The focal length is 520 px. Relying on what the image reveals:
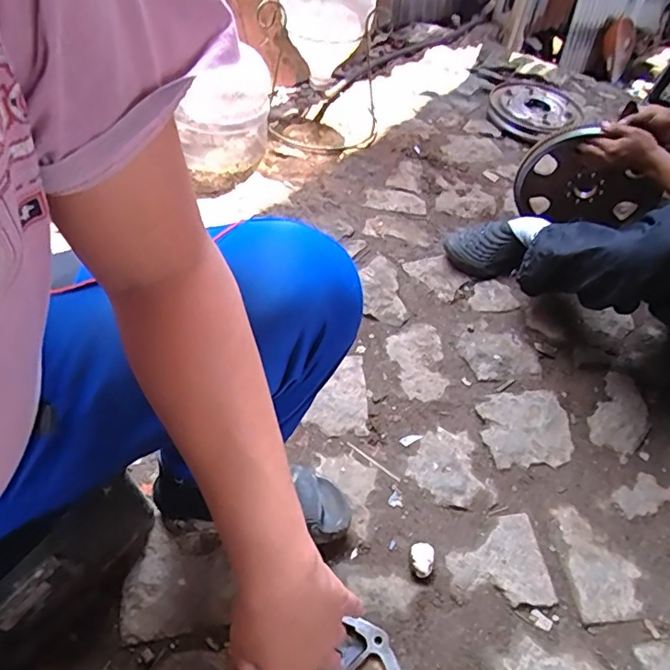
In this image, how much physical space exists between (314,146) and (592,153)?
28.19 inches

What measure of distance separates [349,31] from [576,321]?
2.780 ft

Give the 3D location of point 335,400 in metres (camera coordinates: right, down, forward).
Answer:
(0.000, 0.123, 0.973)

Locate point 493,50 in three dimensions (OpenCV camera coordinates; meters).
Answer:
(0.628, -1.128, 2.070)

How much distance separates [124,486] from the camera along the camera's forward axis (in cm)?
65.8

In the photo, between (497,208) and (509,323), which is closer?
(509,323)

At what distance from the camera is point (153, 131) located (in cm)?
27.2

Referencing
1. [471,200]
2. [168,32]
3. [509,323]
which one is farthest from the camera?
[471,200]

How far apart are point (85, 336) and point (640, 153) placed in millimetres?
1048

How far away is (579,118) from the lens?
152.2cm

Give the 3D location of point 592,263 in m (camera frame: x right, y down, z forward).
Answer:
(0.438, -0.121, 0.875)

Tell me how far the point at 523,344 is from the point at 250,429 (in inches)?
34.43

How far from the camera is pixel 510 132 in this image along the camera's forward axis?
159.9cm

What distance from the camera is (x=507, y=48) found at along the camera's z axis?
203.8cm

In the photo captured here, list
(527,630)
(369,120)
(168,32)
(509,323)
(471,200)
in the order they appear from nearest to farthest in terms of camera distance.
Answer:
(168,32) → (527,630) → (509,323) → (471,200) → (369,120)

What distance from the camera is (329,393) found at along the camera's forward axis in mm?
982

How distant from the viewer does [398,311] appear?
113.1 cm

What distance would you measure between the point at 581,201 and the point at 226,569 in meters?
1.12

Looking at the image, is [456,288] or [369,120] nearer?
[456,288]

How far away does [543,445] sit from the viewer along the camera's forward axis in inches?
37.44

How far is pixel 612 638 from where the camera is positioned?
75.1 centimetres

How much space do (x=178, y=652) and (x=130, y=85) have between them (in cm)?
72.1

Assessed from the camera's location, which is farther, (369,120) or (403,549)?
(369,120)
